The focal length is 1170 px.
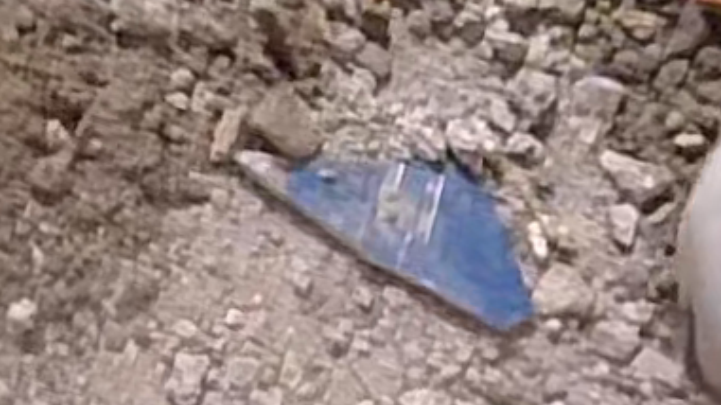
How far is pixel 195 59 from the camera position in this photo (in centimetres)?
55.7

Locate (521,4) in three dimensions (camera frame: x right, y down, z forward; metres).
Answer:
(0.081, -0.100, 0.591)

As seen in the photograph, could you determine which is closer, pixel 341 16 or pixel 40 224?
pixel 40 224

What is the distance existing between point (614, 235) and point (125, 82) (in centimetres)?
24.5

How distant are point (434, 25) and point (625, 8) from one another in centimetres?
9.7

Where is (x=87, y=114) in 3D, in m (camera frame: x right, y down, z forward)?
(-0.127, -0.041, 0.536)

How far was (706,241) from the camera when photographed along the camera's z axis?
10.70 inches

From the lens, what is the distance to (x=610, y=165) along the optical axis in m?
0.583

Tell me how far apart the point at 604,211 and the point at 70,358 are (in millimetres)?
264

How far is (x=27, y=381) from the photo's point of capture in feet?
1.720

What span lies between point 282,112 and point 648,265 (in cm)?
18.9

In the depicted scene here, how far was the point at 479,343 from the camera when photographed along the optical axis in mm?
545

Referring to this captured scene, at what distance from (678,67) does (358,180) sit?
17.6 centimetres

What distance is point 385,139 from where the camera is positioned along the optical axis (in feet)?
1.839

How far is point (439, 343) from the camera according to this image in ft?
1.777

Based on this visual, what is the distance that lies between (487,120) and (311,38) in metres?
0.096

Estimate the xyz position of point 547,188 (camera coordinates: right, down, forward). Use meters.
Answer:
(0.092, -0.007, 0.580)

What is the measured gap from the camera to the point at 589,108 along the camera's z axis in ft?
1.928

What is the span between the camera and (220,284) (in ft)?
1.751
